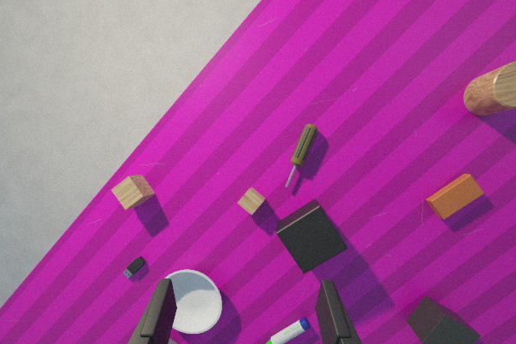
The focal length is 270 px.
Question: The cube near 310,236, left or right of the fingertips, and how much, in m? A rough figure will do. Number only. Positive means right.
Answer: 0.07

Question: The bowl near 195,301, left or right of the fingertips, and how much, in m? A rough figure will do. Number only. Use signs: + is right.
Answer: -0.08

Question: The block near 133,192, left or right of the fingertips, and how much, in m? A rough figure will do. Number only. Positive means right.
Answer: -0.16

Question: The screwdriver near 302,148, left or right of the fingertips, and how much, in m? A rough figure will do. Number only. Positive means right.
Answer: 0.07

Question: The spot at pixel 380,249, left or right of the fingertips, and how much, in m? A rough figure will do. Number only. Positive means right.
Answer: 0.18

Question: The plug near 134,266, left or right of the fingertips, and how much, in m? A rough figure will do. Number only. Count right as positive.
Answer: -0.17

